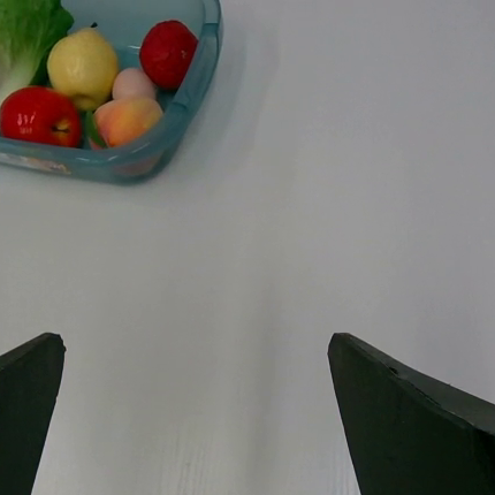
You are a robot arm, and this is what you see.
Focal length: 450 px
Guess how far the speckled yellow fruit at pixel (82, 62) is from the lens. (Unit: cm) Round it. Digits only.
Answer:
46
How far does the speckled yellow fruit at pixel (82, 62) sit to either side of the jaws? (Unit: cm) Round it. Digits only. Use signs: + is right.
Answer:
-12
